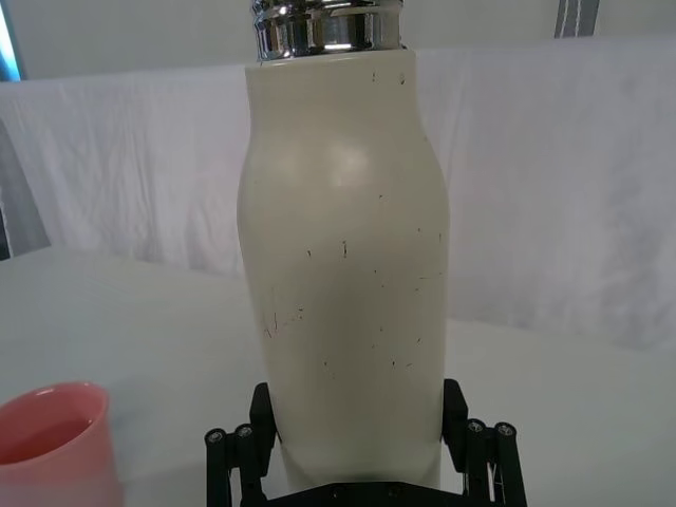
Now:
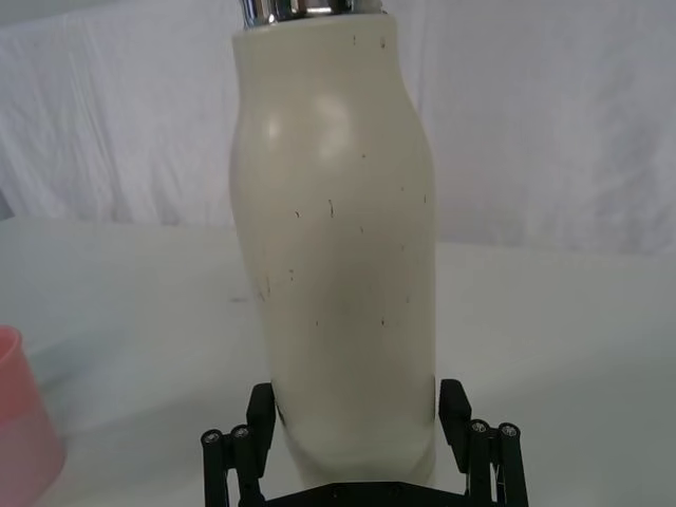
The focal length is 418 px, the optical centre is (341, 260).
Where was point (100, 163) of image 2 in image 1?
[141, 204]
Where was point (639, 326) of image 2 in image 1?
[636, 425]
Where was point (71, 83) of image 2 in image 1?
[125, 133]
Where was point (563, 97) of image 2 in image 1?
[576, 200]
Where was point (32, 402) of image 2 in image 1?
[108, 457]
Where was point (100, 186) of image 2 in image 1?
[137, 225]
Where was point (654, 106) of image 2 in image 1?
[656, 217]
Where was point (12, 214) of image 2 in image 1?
[48, 243]
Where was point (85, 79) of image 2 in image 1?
[138, 131]
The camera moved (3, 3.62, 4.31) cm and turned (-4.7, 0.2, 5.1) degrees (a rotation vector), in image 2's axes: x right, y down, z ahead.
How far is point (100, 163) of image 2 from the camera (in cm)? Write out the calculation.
In image 1: (141, 204)
Lens distortion: small
Corrected for the turn = (141, 204) rotated by (4.7, -0.2, -5.1) degrees = (131, 187)
Disparity in x = 131 - 100 = 31 px
Pixels from centre = 131 - 341 = -210 px
Depth = (focal length * move right - pixels from centre * move ahead) / disparity = (418 * 3 - (-210) * 4.31) / 31 = (1254 - (-905.1)) / 31 = 2159.1 / 31 = 69.6 cm
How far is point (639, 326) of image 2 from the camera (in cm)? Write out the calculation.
In image 1: (636, 425)
Lens distortion: small
Corrected for the turn = (636, 425) rotated by (4.7, -0.2, -5.1) degrees = (638, 361)
Disparity in y = 361 - 326 = 35 px
Pixels from centre = 361 - 260 = 101 px
Depth = (focal length * move down - pixels from centre * move ahead) / disparity = (418 * 3.62 - 101 * 4.31) / 35 = (1513.16 - 435.31) / 35 = 1077.85 / 35 = 30.8 cm
